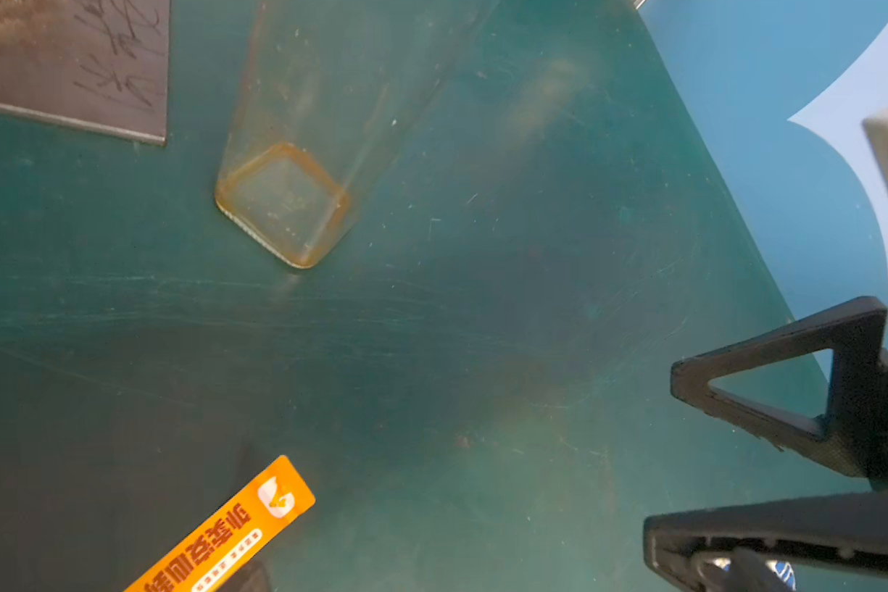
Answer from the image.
<question>How far ahead of the fingertips is the grey metal plate at (x=67, y=64), measured along the gripper's pointing direction? I need it in mm. A rough figure will do.</question>
<answer>Approximately 153 millimetres.</answer>
<question>How do I reposition the tool tip sideways and up or down so it's aimed at the grey metal plate at (x=67, y=64)? I need it in mm. A rough figure will do.</question>
<answer>174 millimetres to the left, then 75 millimetres up.</answer>
